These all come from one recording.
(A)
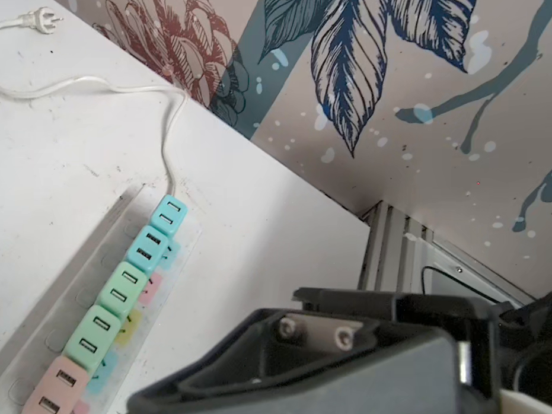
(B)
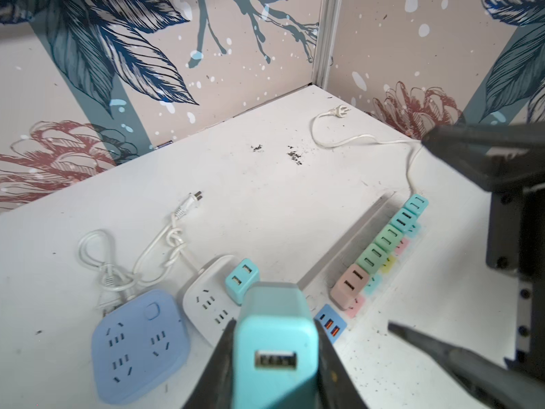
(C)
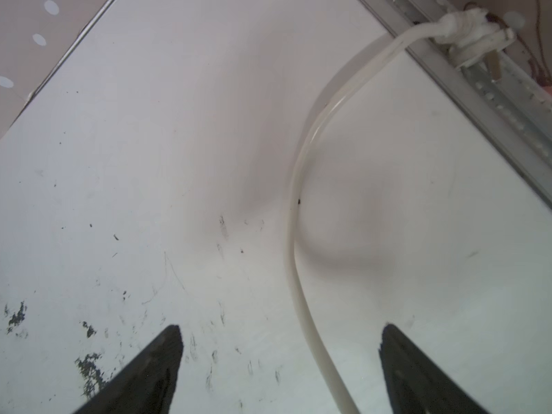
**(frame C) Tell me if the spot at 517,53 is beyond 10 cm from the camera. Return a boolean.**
true

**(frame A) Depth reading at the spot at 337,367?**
10.0 cm

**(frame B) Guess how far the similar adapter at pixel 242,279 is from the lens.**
27.7 cm

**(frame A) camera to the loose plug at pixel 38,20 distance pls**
48.6 cm

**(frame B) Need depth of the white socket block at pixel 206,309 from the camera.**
29.9 cm

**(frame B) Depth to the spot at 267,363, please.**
6.8 cm

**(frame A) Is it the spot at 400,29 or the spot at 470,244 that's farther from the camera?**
the spot at 470,244

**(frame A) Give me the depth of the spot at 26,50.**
46.7 cm

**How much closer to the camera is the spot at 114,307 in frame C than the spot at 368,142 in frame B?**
40.1 cm

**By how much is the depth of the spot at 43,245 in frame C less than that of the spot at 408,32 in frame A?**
34.3 cm

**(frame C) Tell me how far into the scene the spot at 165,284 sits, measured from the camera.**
15.6 cm

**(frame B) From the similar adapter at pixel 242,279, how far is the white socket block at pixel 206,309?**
6.9 cm

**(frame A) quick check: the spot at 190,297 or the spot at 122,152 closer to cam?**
the spot at 190,297

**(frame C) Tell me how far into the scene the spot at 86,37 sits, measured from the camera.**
19.0 cm

